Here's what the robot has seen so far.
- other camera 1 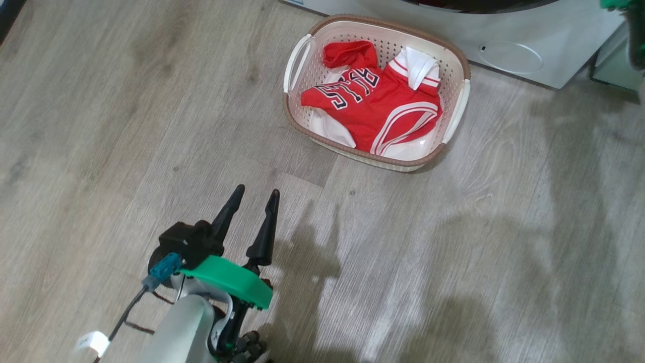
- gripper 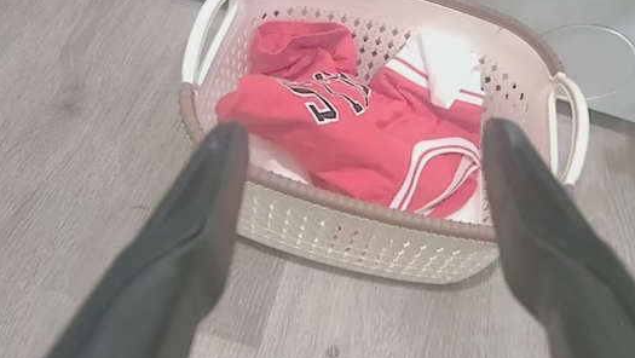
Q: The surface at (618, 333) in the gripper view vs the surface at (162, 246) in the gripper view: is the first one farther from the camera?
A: nope
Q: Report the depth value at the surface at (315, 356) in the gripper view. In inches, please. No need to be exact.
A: I'd estimate 20 in.
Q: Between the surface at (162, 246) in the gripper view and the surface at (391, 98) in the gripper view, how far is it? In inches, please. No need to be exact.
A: ~20 in
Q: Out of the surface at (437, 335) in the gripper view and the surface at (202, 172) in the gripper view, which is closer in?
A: the surface at (202, 172) in the gripper view
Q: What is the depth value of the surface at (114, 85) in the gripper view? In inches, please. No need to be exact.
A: Estimated at 25 in.
